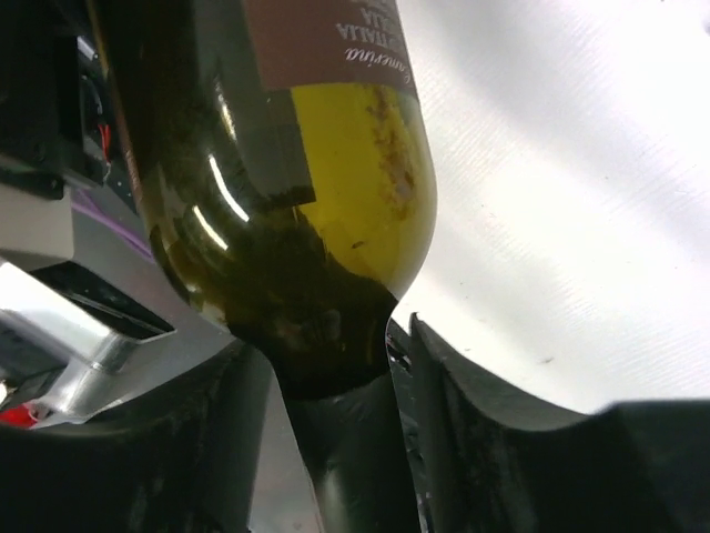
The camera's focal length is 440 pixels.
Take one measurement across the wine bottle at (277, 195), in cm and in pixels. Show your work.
Actual size ≈ 7.1 cm
Endpoints: (146, 227), (429, 160)
Apparent size = √((429 - 146)² + (227 - 160)²) = 291 px
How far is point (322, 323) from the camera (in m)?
0.101
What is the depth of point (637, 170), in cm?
27.7
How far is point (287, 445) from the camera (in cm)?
57.2
